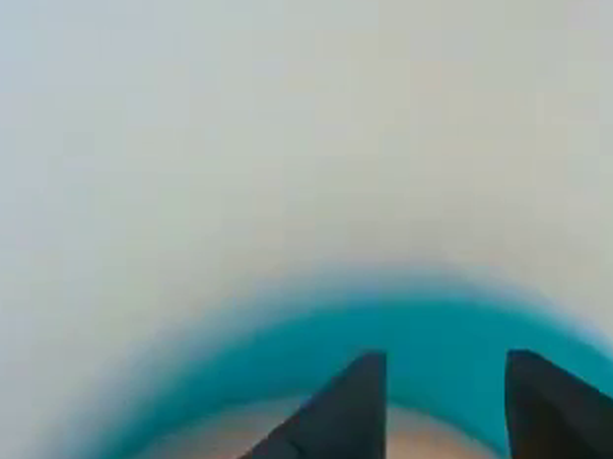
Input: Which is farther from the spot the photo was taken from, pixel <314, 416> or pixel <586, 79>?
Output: Pixel <586, 79>.
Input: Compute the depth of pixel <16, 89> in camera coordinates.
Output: 0.268m.
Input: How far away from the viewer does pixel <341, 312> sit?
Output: 0.253m.
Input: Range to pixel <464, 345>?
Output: 0.251m.
